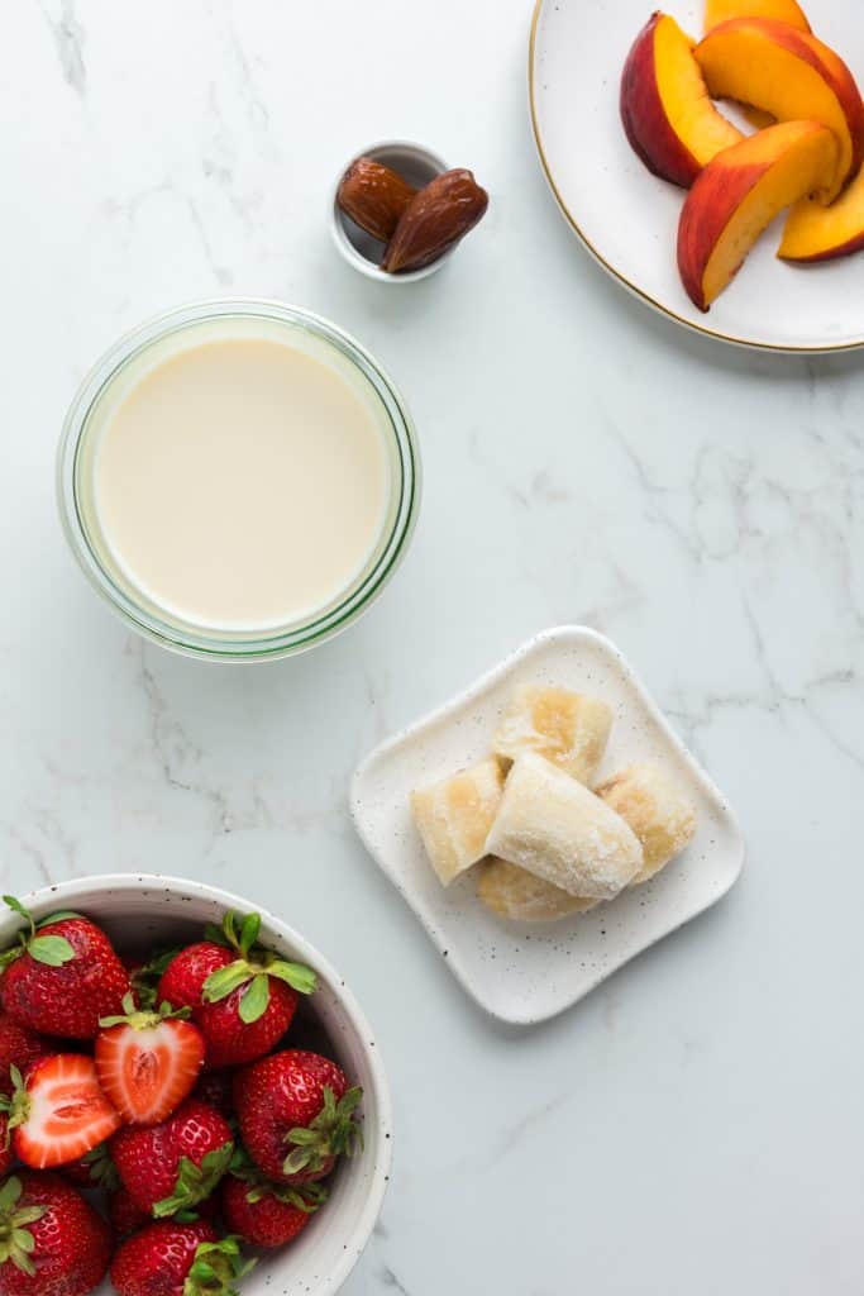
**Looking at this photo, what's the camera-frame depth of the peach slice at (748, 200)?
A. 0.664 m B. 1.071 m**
A

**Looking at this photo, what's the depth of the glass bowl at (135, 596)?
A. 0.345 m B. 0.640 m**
B

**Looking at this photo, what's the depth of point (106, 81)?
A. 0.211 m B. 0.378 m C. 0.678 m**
C

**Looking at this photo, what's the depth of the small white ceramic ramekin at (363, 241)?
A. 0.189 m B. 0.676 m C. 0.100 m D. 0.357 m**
B

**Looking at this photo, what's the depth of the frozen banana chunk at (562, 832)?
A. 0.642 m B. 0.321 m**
A

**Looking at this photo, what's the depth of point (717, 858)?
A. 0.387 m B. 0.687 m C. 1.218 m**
B

